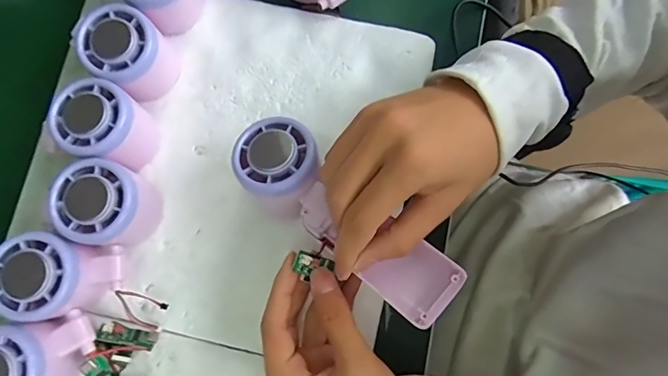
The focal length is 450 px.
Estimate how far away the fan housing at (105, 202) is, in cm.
31.5
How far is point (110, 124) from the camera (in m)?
0.300
